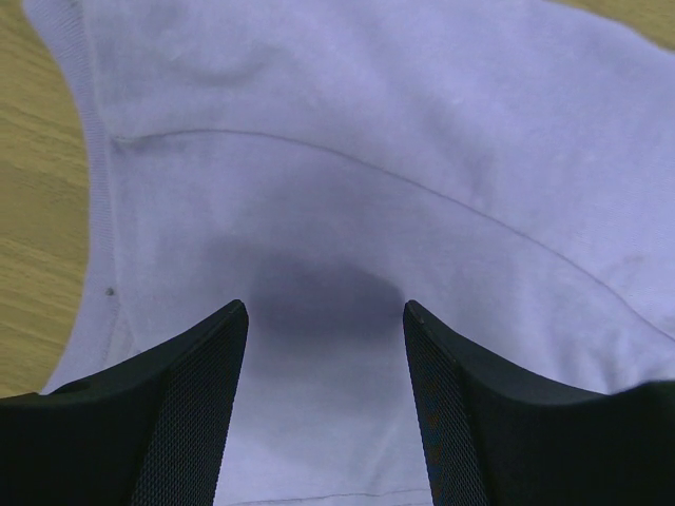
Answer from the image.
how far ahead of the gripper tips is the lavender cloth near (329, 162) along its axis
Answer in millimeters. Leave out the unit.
43

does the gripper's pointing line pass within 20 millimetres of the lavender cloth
No.

